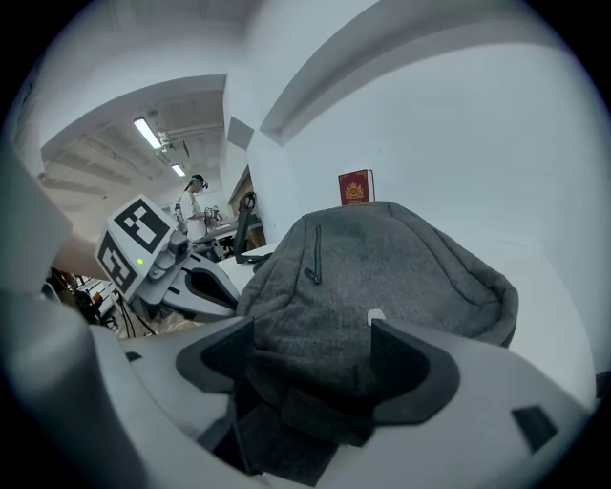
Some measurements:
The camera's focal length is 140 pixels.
the surface at <370, 139> further from lens than the surface at <227, 227>
(Y/N)
N
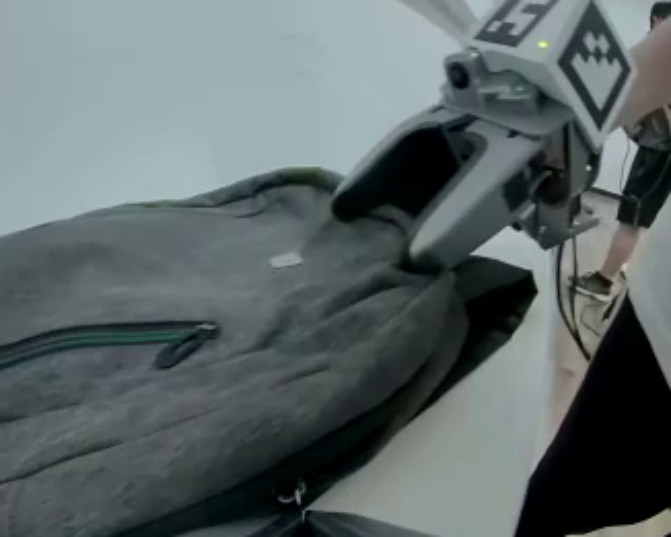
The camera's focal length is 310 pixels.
the surface at <274, 145> further from lens than the surface at <492, 352>
(Y/N)
Y
